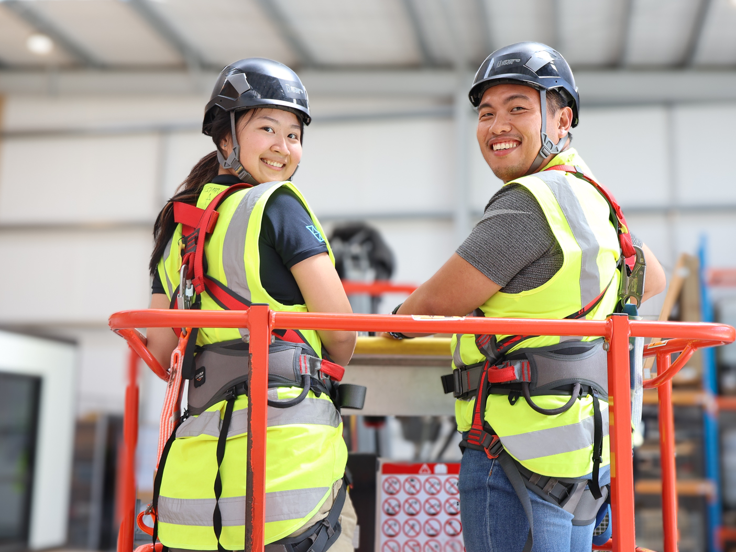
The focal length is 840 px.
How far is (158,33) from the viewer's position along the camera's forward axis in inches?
551

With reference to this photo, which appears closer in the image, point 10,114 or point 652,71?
point 652,71

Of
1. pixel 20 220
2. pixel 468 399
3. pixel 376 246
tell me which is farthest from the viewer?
pixel 20 220

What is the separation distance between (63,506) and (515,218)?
11.6 m

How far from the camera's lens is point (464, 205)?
13.7 meters

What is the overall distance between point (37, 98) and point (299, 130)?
15.1 metres

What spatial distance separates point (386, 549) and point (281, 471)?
4.75 ft

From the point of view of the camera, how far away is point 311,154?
48.3 feet

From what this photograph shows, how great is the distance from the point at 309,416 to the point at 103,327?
13.9m

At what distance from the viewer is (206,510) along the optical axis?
2000 mm

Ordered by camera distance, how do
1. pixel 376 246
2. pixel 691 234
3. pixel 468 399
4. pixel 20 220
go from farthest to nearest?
pixel 20 220 > pixel 691 234 > pixel 376 246 > pixel 468 399

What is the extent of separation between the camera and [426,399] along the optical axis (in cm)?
342

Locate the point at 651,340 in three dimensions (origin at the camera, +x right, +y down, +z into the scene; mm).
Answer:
(935, 211, 2725)

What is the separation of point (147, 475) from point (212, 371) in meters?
11.0

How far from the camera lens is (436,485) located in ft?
10.9

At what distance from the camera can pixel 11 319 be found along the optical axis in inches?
618

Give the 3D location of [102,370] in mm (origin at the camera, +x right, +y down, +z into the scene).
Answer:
(-4666, 1665, 15008)

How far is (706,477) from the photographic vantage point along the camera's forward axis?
9.97 m

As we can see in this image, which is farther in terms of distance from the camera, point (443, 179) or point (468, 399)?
point (443, 179)

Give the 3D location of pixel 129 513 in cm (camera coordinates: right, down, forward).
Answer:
(-61, 61, 219)

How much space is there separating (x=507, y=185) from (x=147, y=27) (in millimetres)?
12964

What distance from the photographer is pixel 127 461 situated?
2.05m
